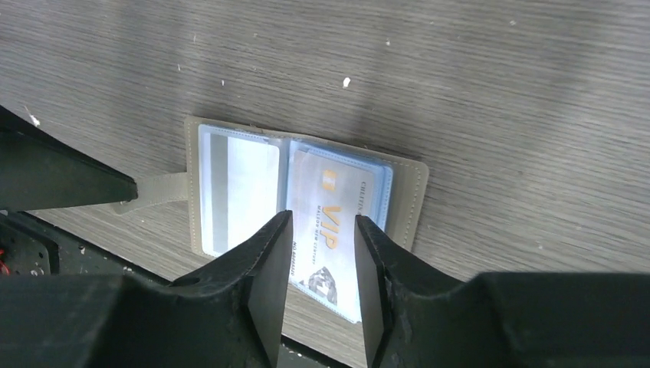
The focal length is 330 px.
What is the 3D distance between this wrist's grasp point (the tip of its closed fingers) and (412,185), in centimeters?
6.4

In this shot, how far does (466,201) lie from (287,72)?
12.3 centimetres

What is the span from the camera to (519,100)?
6.15 inches

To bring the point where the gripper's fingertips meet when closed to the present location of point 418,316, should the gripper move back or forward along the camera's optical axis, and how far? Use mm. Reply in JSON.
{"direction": "back", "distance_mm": 100}

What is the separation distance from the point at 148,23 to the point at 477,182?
8.85 inches

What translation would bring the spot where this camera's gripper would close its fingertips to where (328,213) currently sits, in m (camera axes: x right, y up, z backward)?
(0.004, 0.001, -0.035)

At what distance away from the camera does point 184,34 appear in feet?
0.680

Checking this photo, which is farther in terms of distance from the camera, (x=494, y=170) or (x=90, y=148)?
(x=90, y=148)

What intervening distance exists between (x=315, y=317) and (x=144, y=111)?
0.191 metres

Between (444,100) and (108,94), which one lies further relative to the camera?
(108,94)

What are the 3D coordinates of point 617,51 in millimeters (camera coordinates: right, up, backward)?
(123, 57, -139)

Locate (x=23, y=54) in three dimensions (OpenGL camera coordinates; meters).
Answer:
(-0.241, 0.104, -0.261)

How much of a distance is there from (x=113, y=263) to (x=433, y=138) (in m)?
0.293

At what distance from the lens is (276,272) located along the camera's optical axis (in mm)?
112

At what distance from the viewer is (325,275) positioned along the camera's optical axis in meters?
0.196

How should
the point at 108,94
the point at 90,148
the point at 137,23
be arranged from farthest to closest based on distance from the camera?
1. the point at 90,148
2. the point at 108,94
3. the point at 137,23

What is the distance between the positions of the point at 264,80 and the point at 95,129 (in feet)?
0.515

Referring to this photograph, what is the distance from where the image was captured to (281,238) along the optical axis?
12.4 centimetres

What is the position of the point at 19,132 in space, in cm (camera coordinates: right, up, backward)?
(-14.2, 2.5, -15.2)

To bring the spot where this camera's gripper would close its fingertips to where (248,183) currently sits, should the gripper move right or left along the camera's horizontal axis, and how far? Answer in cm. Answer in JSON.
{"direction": "left", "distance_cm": 4.6}

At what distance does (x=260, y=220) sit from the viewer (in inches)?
8.39

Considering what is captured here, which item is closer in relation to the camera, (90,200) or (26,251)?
(90,200)

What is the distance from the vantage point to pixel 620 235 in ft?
0.517

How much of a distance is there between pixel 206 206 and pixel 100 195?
63 millimetres

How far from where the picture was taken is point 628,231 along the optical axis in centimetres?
15.6

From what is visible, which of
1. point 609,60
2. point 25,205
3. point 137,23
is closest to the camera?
point 609,60

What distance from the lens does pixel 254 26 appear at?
190mm
